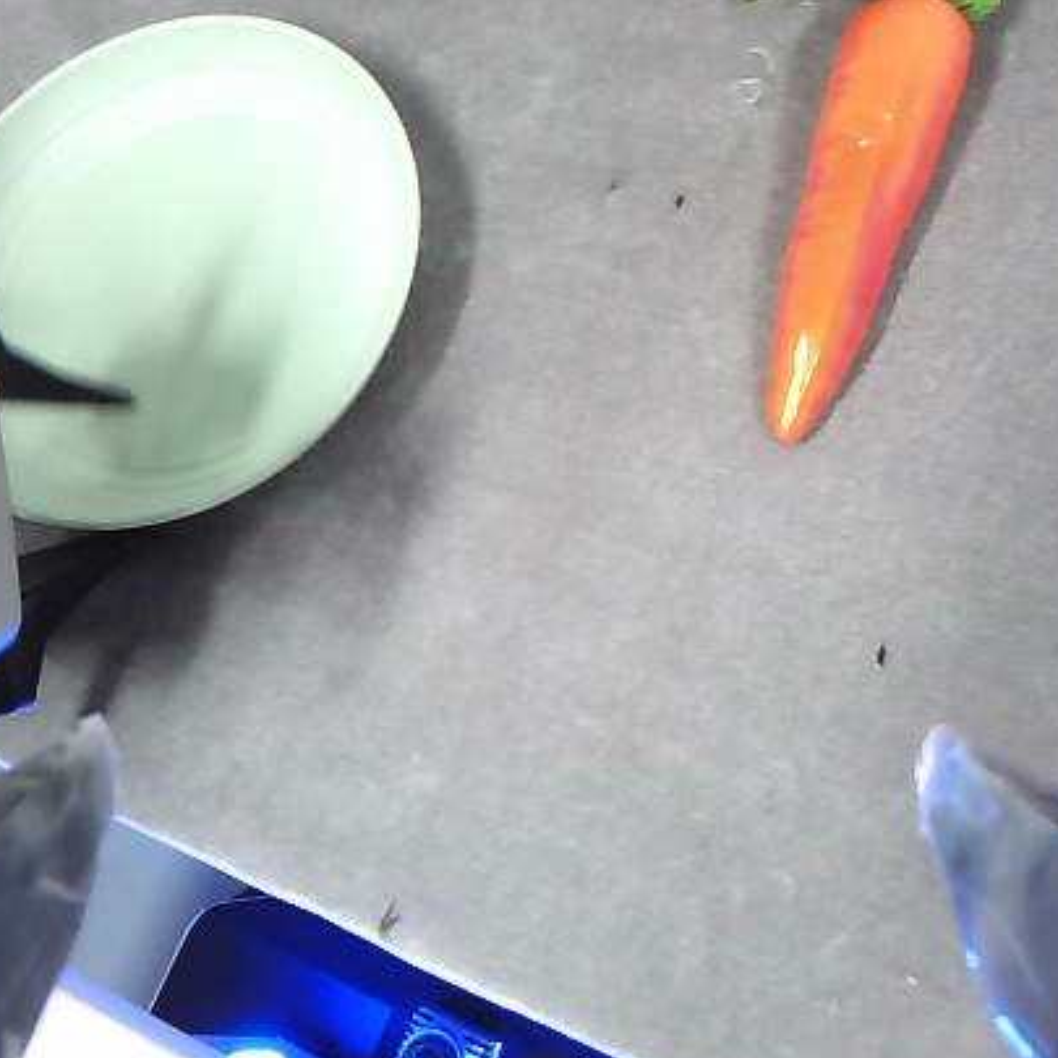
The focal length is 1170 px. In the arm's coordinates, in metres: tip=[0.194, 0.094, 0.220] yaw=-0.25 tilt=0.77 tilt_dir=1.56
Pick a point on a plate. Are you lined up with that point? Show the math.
Plate: at (197, 225)
Going straight down, the gripper lands at: (686, 899)
Error right in the image ~ -0.171 m
Error up in the image ~ 0.238 m
Image right, in the arm's axes = (cos(yaw), sin(yaw)) = (cos(-0.25), sin(-0.25)) = (0.969, -0.247)
Image up, in the arm's axes = (-sin(yaw), cos(yaw)) = (0.247, 0.969)
Move = error right * image right + error up * image up = -0.171 * (0.969, -0.247) + 0.238 * (0.247, 0.969) = (-0.107, 0.273) m
New position = tip + move = (0.194, 0.094) + (-0.107, 0.273) = (0.087, 0.367) m
Distance to move = sqrt((-0.107)**2 + 0.273**2) = 0.293 m
Lined up (within 0.02 m)? 0.293 >= 0.02, so no
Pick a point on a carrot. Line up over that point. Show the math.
Carrot: at (860, 202)
Going straight down, the gripper lands at: (686, 899)
Error right in the image ~ 0.061 m
Error up in the image ~ 0.190 m
Image right, in the arm's axes = (cos(yaw), sin(yaw)) = (cos(-0.25), sin(-0.25)) = (0.969, -0.247)
Image up, in the arm's axes = (-sin(yaw), cos(yaw)) = (0.247, 0.969)
Move = error right * image right + error up * image up = 0.061 * (0.969, -0.247) + 0.190 * (0.247, 0.969) = (0.106, 0.169) m
New position = tip + move = (0.194, 0.094) + (0.106, 0.169) = (0.300, 0.263) m
Distance to move = sqrt(0.106**2 + 0.169**2) = 0.199 m
Already lined up (within 0.02 m)? 0.199 >= 0.02, so no
